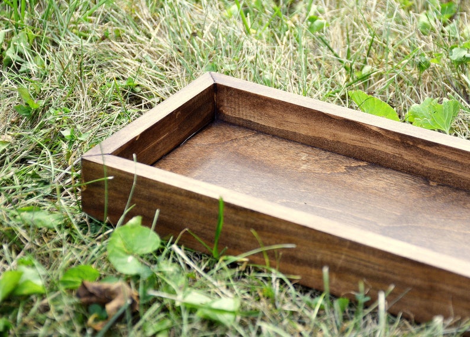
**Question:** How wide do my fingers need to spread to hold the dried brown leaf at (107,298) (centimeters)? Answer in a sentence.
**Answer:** To fit around the dried brown leaf at (107,298), the fingers should spread 4.6 centimeters.

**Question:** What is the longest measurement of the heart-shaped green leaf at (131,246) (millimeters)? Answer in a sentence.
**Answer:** In the real world, the longest dimension of the heart-shaped green leaf at (131,246) is about 45 millimeters.

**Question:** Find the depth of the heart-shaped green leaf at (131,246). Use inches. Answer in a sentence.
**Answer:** Seen from the camera, the heart-shaped green leaf at (131,246) lies at a depth of 26.2 inches.

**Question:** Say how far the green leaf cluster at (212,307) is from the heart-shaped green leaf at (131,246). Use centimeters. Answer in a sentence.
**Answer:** The green leaf cluster at (212,307) and the heart-shaped green leaf at (131,246) are 8.3 centimeters apart.

